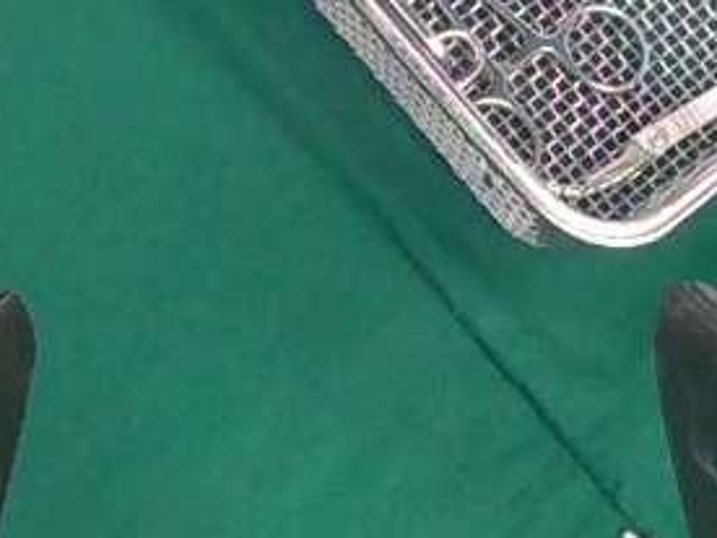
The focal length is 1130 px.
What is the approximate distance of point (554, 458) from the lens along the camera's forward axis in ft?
1.16

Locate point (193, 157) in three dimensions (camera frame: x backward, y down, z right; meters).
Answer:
(-0.363, -0.037, -0.054)

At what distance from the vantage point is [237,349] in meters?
0.35

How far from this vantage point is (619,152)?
0.37m

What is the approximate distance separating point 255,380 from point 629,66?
0.16 metres

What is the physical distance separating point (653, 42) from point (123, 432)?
0.701ft

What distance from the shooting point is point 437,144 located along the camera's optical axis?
0.34m

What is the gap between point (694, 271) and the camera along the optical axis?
14.29 inches

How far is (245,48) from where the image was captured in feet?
1.21

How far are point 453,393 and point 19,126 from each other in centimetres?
16.4

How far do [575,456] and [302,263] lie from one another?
103 mm

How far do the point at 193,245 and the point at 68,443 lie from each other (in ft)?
0.23

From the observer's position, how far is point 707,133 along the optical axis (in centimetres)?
37.0

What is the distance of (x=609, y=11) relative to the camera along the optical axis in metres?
0.37

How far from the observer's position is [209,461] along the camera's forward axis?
1.145ft

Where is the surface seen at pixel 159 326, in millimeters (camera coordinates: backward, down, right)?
(-354, 17, -62)

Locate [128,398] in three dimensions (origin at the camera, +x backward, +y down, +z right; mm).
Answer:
(-351, 39, -71)

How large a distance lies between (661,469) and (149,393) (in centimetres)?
15.9
